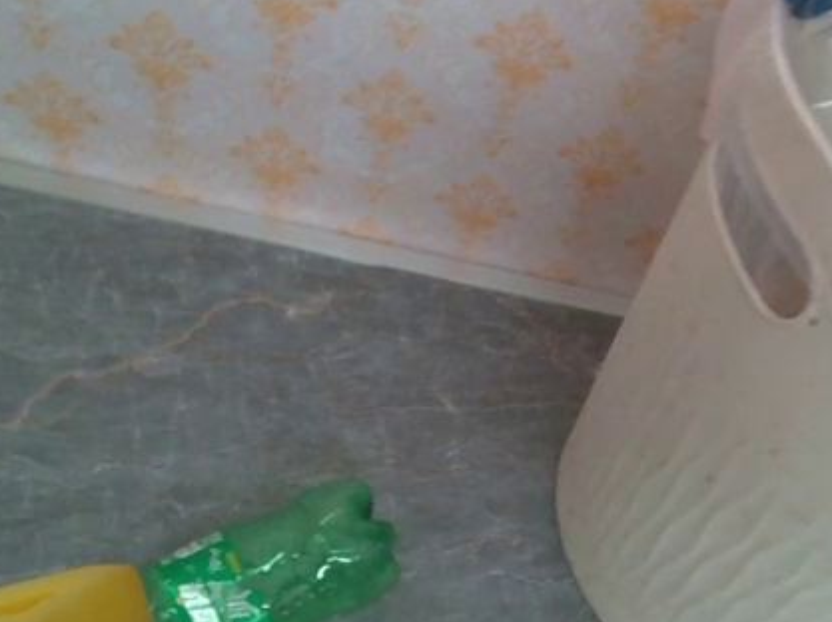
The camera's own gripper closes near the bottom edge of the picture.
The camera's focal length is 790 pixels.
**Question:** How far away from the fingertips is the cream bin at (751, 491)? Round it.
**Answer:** It's 21 cm.

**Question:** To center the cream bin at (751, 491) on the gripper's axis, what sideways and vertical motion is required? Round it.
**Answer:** Shift 8 cm to the right and 11 cm down.

